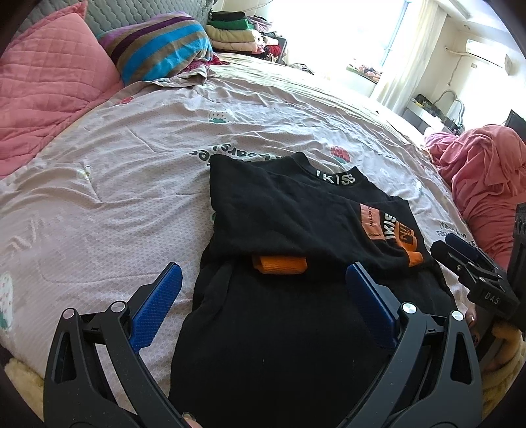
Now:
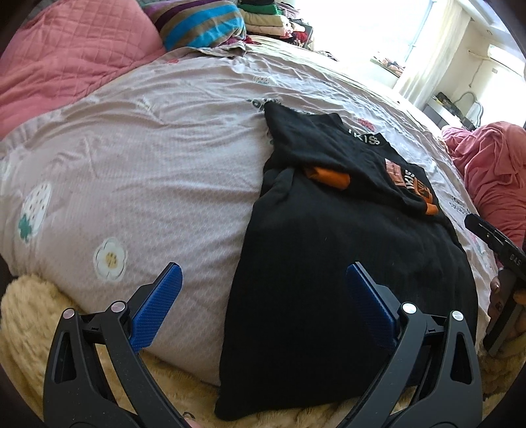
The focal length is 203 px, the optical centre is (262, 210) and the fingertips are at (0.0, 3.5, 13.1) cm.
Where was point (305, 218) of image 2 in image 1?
[236, 348]
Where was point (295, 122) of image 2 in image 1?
[243, 185]
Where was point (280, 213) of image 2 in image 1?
[206, 344]
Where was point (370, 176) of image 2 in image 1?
[336, 248]
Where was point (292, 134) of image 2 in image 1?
[235, 209]
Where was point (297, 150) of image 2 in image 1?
[237, 237]
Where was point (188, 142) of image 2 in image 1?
[121, 230]
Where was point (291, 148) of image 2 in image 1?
[230, 236]
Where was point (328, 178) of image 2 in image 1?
[277, 269]
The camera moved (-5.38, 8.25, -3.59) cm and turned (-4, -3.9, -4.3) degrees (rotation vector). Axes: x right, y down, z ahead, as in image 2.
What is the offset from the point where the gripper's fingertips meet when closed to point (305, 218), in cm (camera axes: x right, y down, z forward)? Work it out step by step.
Match in image 1: (236, 348)
Lens distortion: too large to triangulate
Estimated depth ≈ 17.1 cm
Right of the camera = (x - centre x) * depth / focal length = (305 - 262) * 17.1 / 203 = 3.6 cm
Down from the camera = (y - centre y) * depth / focal length = (218 - 210) * 17.1 / 203 = 0.7 cm
From the fingertips = (right, down, depth) - fingertips = (3.6, 0.7, 17.1) - (0.0, 3.5, 13.1) = (3.6, -2.8, 4.0) cm
Would closing now pinch that exact spot? no
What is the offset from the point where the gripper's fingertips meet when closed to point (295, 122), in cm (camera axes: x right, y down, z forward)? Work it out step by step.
Match in image 1: (243, 185)
Lens distortion: too large to triangulate
Estimated depth ≈ 28.9 cm
Right of the camera ≈ 5.1 cm
Down from the camera ≈ -13.4 cm
From the fingertips = (right, down, depth) - fingertips = (5.1, -13.4, 28.9) - (0.0, 3.5, 13.1) = (5.1, -16.9, 15.8) cm
Would closing now pinch that exact spot? no
